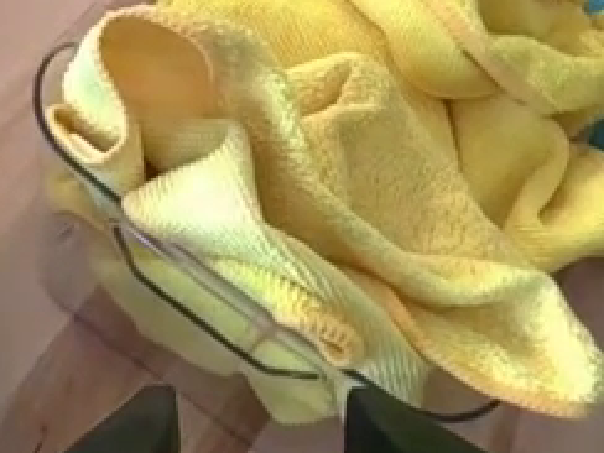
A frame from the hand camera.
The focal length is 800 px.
In camera coordinates, the surface at 347,110 has a depth of 25.5 cm.
In camera coordinates, the surface at 253,402 has a depth of 32.1 cm.
In camera coordinates, the surface at 233,102 has a depth of 22.4 cm.
In camera coordinates, the surface at 384,30 has a depth of 28.7 cm.
In camera coordinates, the surface at 75,38 has a depth of 37.5 cm.
In camera coordinates, the surface at 565,310 has a depth of 24.2 cm.
